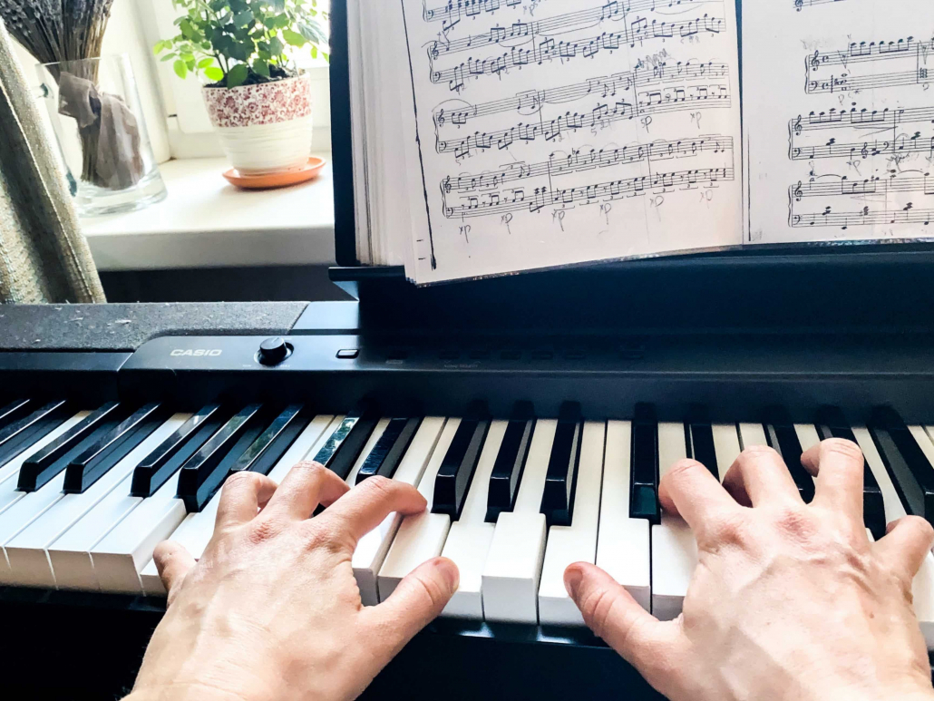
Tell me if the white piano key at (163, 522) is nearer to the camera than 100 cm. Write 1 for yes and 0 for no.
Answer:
1
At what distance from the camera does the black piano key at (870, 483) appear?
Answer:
54.0 cm
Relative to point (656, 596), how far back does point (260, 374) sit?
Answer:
14.0 cm
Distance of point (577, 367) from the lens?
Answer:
60.8 cm
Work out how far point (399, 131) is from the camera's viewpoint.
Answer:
59.8 cm
